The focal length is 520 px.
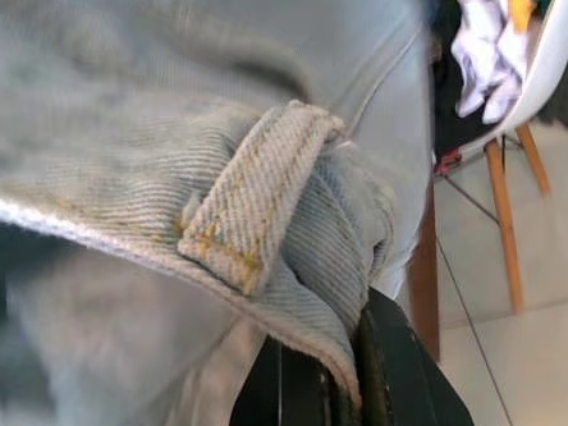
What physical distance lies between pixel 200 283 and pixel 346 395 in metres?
0.03

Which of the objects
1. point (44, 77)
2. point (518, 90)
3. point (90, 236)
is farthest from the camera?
point (518, 90)

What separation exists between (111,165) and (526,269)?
106.2cm

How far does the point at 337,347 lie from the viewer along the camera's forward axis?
0.249ft

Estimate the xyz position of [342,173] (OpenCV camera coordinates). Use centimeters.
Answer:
(0.9, -0.6, 8.2)

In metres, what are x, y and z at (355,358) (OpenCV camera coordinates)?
(0.011, 0.023, 0.080)

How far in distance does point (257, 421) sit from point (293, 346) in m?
0.01

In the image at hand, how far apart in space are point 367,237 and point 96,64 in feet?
0.23

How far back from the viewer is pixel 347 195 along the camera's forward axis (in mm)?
82

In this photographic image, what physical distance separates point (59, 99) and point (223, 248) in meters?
0.05

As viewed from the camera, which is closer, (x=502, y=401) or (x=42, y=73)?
(x=42, y=73)

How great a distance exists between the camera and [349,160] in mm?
86

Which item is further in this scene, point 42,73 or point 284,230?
point 42,73

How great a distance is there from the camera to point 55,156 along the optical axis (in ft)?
0.25

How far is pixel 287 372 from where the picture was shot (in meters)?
0.07

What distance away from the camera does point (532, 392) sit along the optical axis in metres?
0.86

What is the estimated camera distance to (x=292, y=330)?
0.07m

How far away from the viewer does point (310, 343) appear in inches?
2.84

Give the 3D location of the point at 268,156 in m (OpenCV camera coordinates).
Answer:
(-0.002, -0.008, 0.074)

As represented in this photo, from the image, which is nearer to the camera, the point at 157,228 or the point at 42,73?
the point at 157,228

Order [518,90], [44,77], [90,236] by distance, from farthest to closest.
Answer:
1. [518,90]
2. [44,77]
3. [90,236]

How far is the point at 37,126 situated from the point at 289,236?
4.5 cm

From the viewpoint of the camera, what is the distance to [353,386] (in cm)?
7.5
